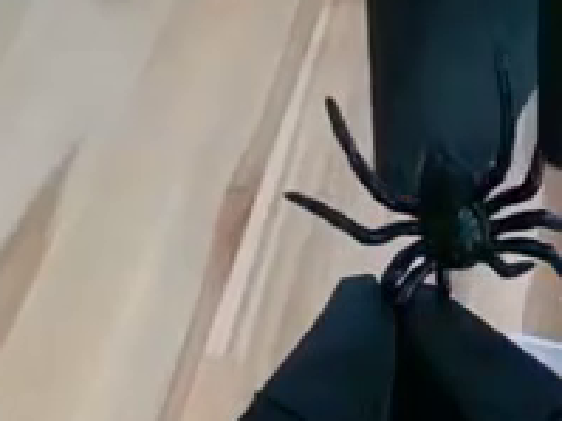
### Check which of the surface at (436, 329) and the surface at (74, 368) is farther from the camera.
the surface at (74, 368)

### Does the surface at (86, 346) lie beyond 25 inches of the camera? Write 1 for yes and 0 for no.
0

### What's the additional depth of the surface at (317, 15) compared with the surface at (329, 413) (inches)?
about 16.8 inches

